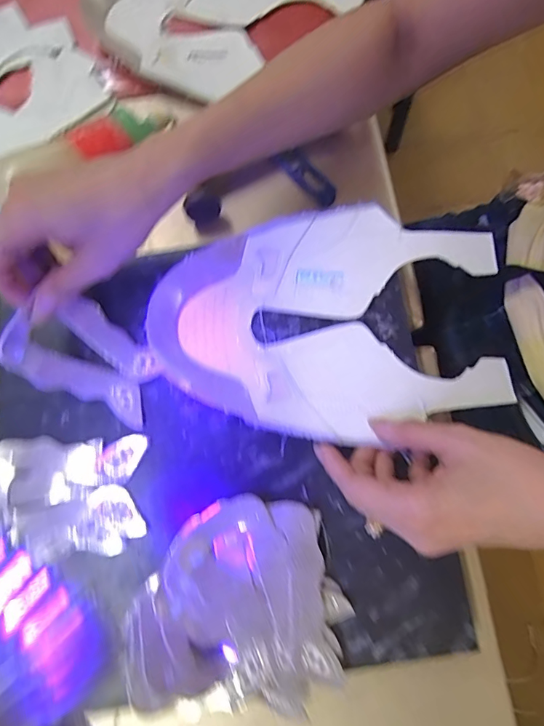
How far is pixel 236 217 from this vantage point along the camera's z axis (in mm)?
373

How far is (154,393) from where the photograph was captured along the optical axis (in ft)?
1.04

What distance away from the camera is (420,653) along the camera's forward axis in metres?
0.28

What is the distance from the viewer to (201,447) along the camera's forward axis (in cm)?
30.9

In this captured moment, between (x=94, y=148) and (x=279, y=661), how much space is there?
1.244ft

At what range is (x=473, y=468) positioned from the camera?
0.23 metres

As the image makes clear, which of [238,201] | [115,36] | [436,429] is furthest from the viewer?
[115,36]

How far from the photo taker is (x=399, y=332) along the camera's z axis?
1.063 ft

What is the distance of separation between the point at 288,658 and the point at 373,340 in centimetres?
21.1

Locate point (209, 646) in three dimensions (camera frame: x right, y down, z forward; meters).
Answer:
(-0.038, 0.171, 0.267)

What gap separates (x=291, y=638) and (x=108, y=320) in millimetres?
242

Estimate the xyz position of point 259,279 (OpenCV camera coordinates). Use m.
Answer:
(-0.010, -0.063, 0.333)

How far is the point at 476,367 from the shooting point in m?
0.32

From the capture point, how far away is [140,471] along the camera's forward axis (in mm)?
306

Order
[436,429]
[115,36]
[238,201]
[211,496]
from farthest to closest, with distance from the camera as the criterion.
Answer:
1. [115,36]
2. [238,201]
3. [211,496]
4. [436,429]

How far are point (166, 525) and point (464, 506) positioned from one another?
187mm

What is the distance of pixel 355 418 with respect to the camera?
29.9 cm

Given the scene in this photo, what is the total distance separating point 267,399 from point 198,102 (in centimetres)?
28.0

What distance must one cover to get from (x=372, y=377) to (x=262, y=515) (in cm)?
12.0

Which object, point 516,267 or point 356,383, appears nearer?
point 356,383

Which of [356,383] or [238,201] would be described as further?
[238,201]

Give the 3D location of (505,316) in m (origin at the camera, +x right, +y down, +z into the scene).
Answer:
(0.206, -0.041, 0.390)

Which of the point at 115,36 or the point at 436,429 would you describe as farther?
the point at 115,36
